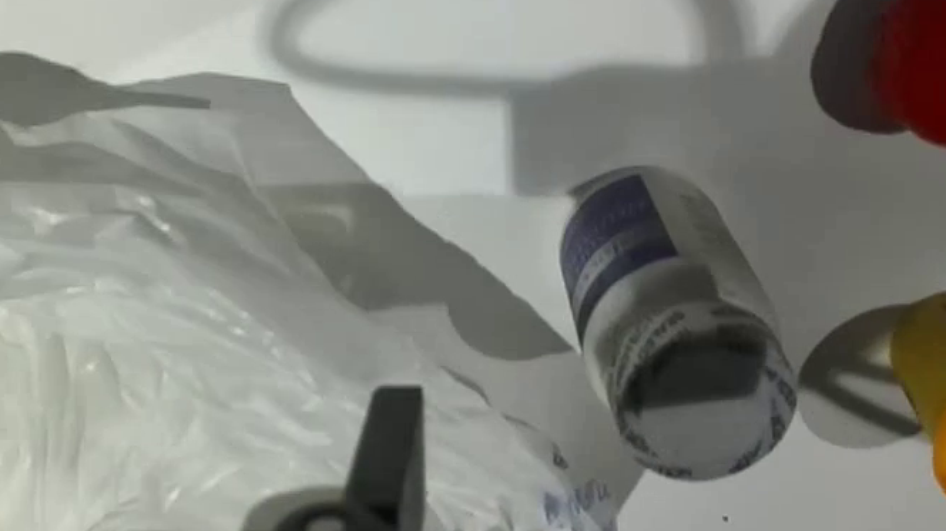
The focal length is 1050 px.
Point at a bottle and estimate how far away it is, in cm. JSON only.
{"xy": [685, 362], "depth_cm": 22.3}
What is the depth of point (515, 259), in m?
0.302
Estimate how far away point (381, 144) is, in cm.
28.2
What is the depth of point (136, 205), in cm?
22.0
